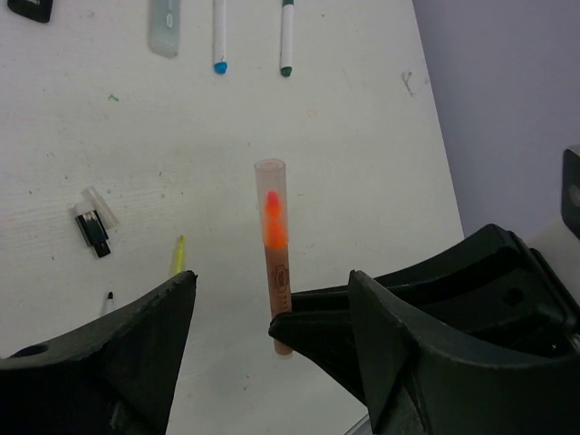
With respect to the gripper tips, the lateral displacement of the white pen at <220, 63> is 0.063 meters to the left.
The forward offset of the white pen at <220, 63> from the gripper's fingertips along the gripper's axis is 0.262 meters.
